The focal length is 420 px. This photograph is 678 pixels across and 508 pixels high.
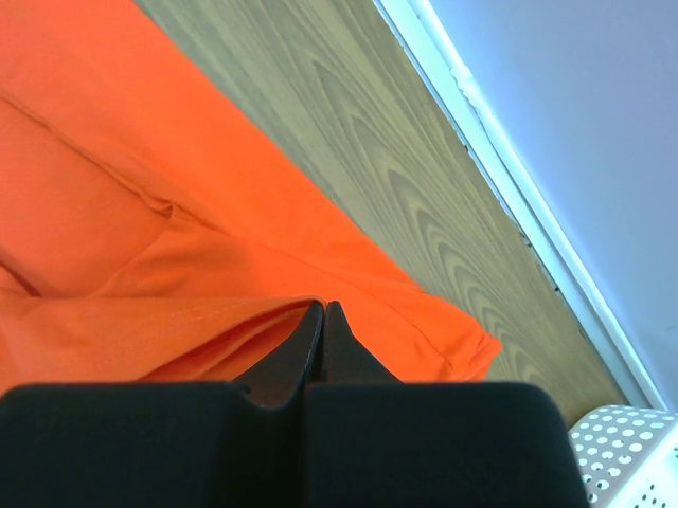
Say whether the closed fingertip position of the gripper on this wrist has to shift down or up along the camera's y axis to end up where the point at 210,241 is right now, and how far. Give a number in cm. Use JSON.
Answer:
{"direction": "up", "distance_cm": 2.8}

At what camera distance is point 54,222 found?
0.761ft

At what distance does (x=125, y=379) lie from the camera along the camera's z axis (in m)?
0.212

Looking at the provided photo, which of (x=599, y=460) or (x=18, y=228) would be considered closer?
(x=18, y=228)

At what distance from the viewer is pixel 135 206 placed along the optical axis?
9.61 inches

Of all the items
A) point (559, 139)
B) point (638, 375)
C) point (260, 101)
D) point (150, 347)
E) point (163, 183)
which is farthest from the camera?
point (638, 375)

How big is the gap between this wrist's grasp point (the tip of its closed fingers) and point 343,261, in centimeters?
12.8

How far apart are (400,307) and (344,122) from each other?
13.3 cm

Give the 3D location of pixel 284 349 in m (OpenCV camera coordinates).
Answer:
(-0.013, 0.022, 0.098)

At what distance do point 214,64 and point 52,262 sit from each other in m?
0.154

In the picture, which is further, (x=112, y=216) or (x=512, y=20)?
(x=512, y=20)

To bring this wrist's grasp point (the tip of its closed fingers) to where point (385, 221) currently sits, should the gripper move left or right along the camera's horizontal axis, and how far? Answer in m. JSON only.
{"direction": "right", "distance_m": 0.036}

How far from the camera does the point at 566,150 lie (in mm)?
307

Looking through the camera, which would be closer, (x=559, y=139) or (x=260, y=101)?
(x=260, y=101)

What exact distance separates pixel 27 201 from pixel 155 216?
66 millimetres

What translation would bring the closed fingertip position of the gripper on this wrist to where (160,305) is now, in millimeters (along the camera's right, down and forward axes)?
(-94, 7, 80)

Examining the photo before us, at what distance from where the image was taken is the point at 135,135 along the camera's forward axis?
23.8cm

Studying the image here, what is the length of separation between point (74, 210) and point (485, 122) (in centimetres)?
30.2

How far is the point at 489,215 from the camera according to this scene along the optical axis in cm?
32.2

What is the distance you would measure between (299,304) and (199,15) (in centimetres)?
19.4

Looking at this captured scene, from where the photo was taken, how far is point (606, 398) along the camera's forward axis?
352 millimetres

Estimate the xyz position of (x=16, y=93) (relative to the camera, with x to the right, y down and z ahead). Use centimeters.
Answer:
(-17.5, -8.8, 22.3)

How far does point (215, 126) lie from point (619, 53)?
0.797 ft

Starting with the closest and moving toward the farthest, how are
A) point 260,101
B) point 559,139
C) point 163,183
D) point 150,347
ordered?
point 150,347, point 163,183, point 260,101, point 559,139

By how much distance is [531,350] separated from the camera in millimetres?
330

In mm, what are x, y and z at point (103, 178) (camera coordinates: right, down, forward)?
(-137, -46, 240)

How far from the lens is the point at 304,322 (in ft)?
0.396
